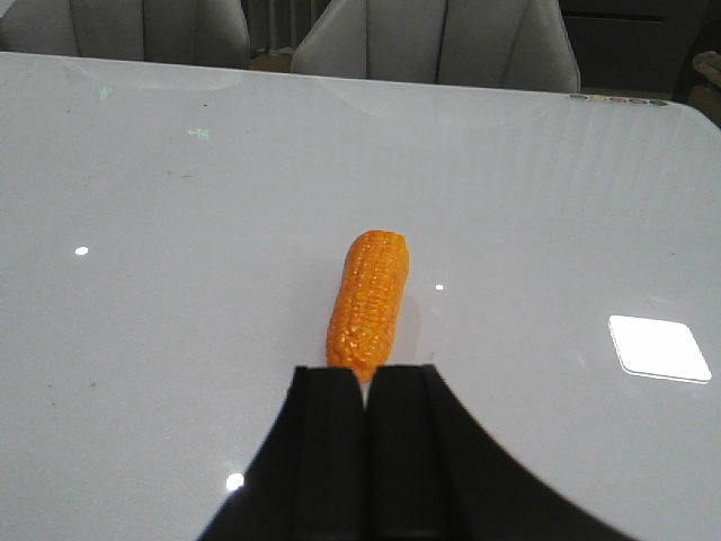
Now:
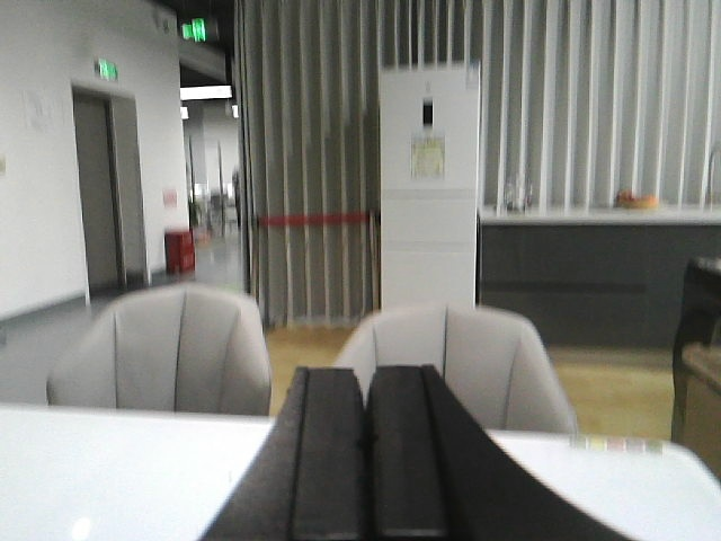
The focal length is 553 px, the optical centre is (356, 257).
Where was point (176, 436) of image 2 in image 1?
[145, 73]
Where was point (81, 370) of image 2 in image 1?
[35, 20]
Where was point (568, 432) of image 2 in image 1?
[569, 91]
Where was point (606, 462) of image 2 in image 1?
[606, 110]
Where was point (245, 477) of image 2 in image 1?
on the gripper
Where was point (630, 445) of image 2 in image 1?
[633, 100]
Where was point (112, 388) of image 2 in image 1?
[73, 46]
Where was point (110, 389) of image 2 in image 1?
[72, 47]
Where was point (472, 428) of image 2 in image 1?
on the gripper
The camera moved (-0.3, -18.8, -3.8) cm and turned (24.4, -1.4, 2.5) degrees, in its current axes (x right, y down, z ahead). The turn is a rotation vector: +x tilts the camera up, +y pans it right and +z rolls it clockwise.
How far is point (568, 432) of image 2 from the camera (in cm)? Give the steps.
Match in image 1: (569, 91)
Lens distortion: small
Corrected for the turn = (569, 91) rotated by (-24.4, 1.4, -2.5) degrees = (574, 322)
Parallax in y = 322 - 432 = -110 px
Pixels from centre = 322 - 257 = 65 px
Depth = (focal length * move down - pixels from centre * move ahead) / parallax = (553 * (-18.8) - 65 * (-3.8)) / (-110) = (-10396.4 - (-247)) / (-110) = -10149.4 / (-110) = 92.3 cm
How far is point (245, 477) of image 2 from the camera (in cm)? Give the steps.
Match in image 1: it moves with the camera, so can't triangulate
Depth by eye: about 8.1 cm
